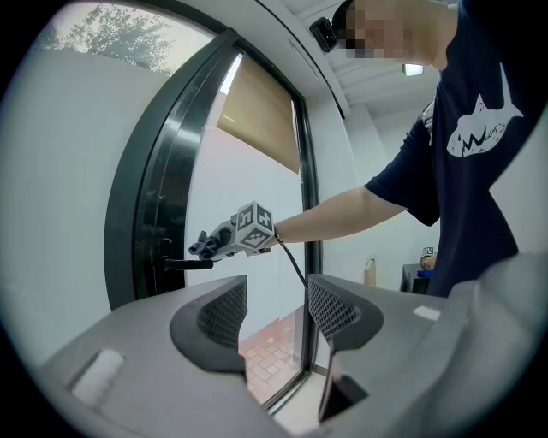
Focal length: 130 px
Out of the spot at pixel column 330, row 156 and the black lever handle @ column 188, row 265, which is closer in?
Options: the black lever handle @ column 188, row 265 | the spot at pixel column 330, row 156
Answer: the black lever handle @ column 188, row 265
Estimate depth: the spot at pixel column 237, row 202.
Options: 740 mm | 1159 mm | 1813 mm | 473 mm
Answer: 473 mm
The spot at pixel column 348, row 262 further away than the spot at pixel column 210, row 198?
Options: No | Yes
Answer: Yes
What depth does the camera see the spot at pixel column 273, row 317 at?
Options: 555 mm | 296 mm | 158 mm
Answer: 555 mm
What's the z-distance of the spot at pixel column 269, row 303 from the camera?
Options: 270 mm | 542 mm | 382 mm
Answer: 542 mm
